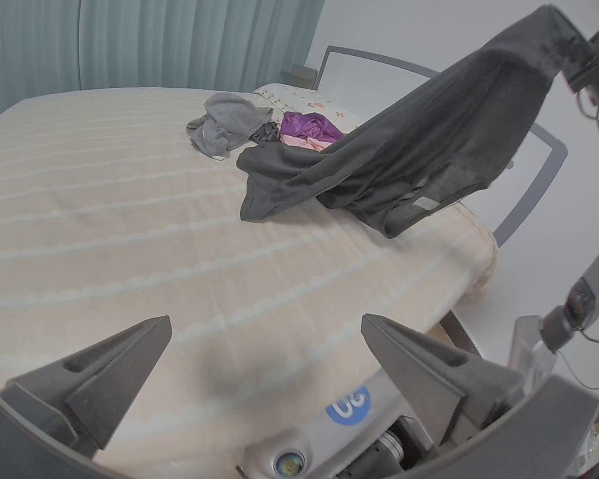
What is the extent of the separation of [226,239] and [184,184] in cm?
15.2

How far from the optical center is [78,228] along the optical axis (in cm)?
19.4

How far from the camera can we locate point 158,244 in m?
0.240

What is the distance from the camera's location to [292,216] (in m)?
0.372

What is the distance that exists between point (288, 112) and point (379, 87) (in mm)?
709

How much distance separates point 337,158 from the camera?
293 mm

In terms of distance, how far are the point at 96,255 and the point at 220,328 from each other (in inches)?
7.41

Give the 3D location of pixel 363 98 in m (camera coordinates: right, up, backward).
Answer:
(0.388, 0.780, -1.002)

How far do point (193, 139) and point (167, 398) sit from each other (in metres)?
0.492

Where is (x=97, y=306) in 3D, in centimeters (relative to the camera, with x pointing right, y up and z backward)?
(-21.5, -8.1, -15.7)

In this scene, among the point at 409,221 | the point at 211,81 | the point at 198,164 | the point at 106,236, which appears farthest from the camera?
the point at 211,81

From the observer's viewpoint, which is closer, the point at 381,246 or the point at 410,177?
the point at 410,177

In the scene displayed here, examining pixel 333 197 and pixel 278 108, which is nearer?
pixel 333 197

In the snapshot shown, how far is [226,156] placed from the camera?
448mm

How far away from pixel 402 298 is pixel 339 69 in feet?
4.570

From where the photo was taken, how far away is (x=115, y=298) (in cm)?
17.3

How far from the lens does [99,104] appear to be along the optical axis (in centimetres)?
47.7

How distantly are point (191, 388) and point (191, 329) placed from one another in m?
0.060

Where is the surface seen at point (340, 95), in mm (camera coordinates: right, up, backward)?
(288, 888, -1121)

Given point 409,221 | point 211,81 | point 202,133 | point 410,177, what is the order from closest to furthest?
point 410,177
point 409,221
point 202,133
point 211,81

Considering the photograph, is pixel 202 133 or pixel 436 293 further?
pixel 202 133

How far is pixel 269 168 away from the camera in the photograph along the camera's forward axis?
0.380 metres

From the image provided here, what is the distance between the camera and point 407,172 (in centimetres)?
30.1
